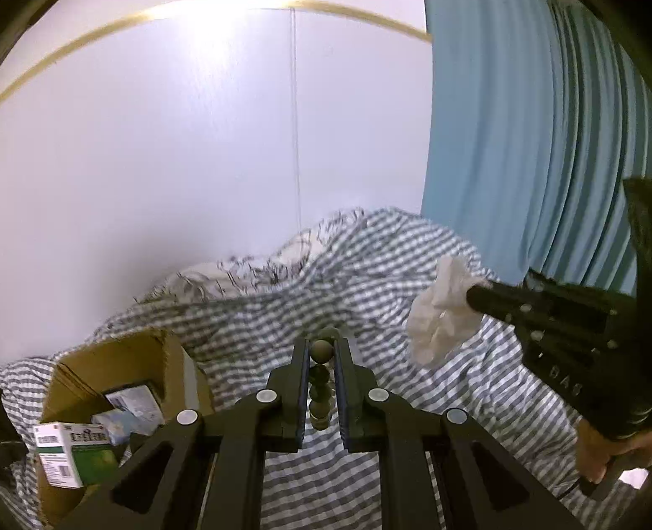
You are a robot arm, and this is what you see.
The open cardboard box @ (119, 366) is less than 0.1 meters from camera, true?
=> Nope.
From this vantage point, how far off is the gingham bedspread @ (370, 475) in meters?
=> Looks like 0.233 meters.
closest to cam between the spot at (246, 336) and the spot at (248, 104)?
=> The spot at (248, 104) is the nearer one.
